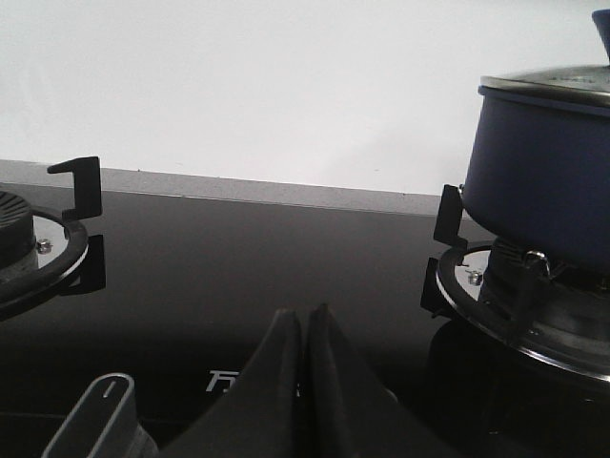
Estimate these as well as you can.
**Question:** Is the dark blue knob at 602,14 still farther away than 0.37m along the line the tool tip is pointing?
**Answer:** no

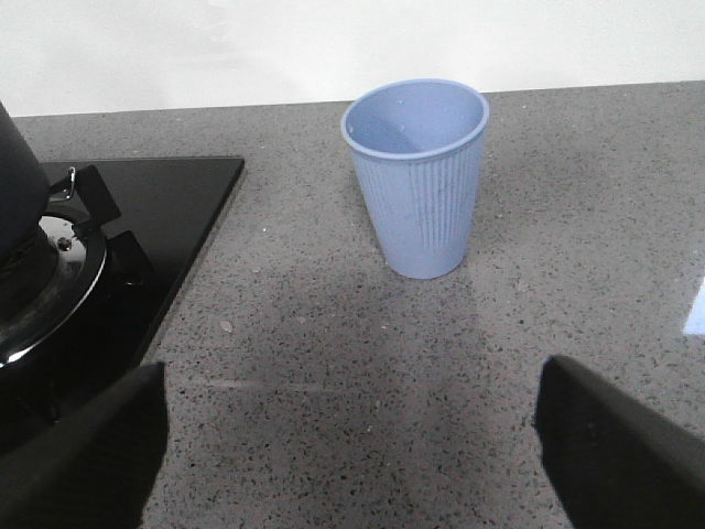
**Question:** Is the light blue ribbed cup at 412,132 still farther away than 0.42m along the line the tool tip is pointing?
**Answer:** no

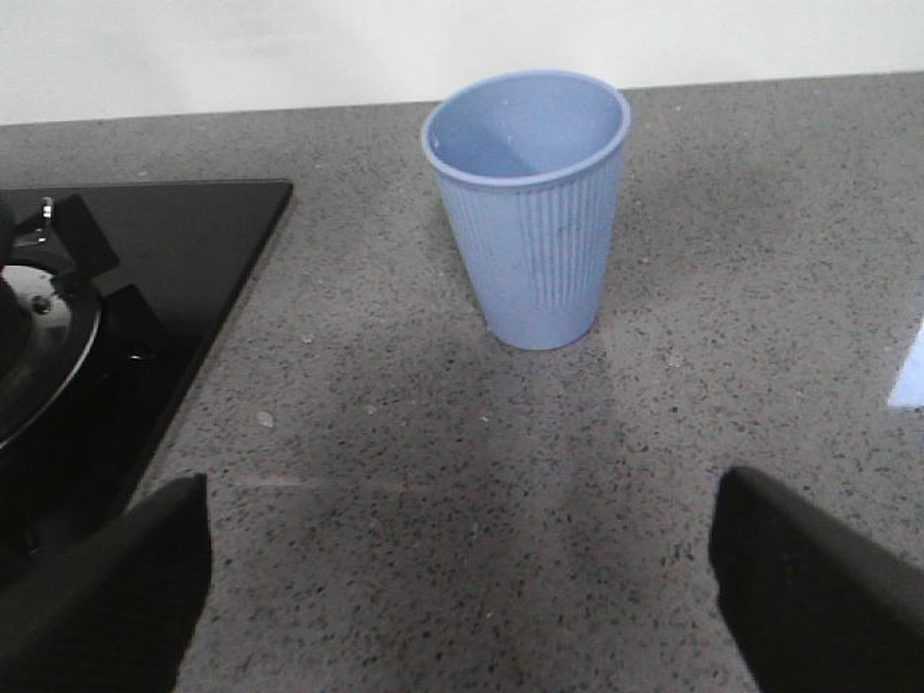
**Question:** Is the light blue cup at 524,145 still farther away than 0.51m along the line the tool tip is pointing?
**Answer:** no

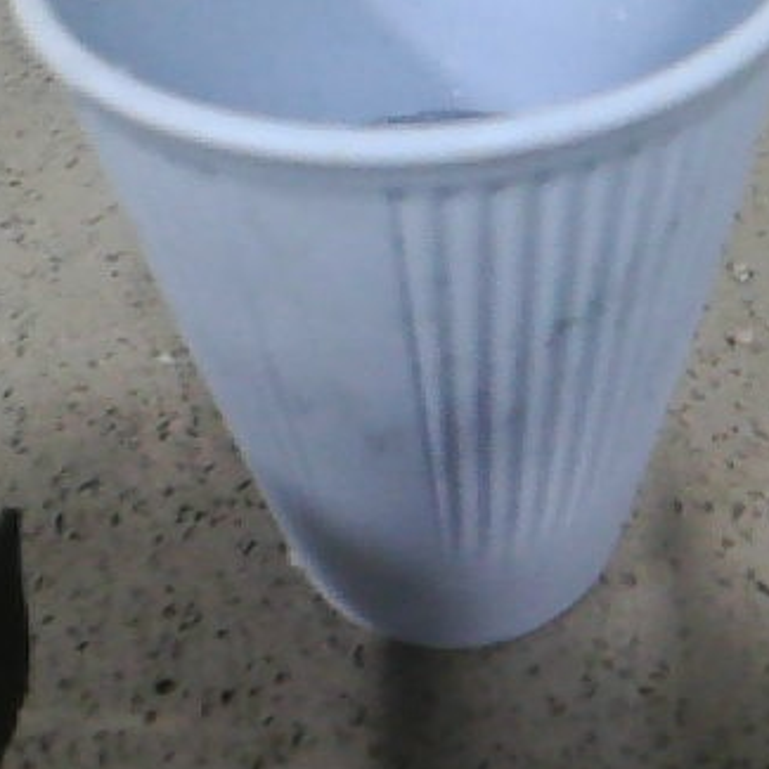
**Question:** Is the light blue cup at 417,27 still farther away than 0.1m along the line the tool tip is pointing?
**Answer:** no

